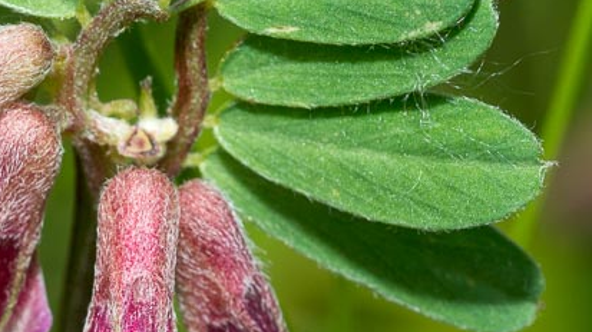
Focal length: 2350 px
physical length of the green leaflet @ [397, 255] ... 1.4 cm
